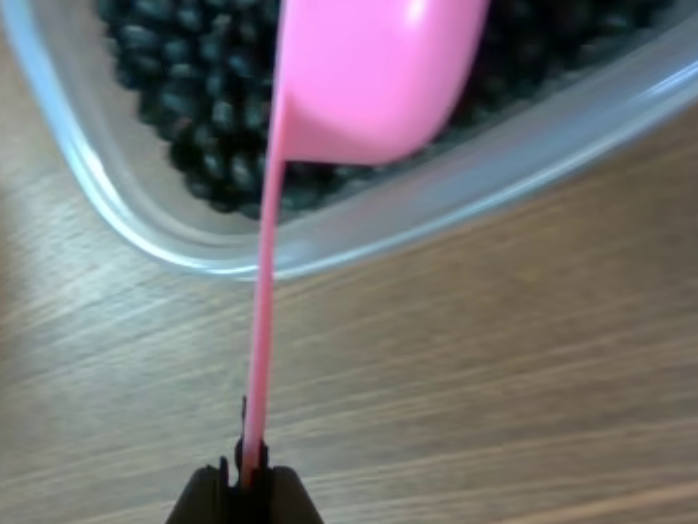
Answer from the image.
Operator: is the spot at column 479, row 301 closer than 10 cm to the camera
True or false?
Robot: false
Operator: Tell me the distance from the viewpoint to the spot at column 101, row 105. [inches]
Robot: 5.8 in
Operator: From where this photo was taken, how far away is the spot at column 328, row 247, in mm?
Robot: 135 mm
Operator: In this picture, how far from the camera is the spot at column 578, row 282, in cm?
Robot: 19.3 cm
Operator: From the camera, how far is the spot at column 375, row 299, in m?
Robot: 0.206 m
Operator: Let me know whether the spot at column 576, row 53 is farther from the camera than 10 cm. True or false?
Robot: true
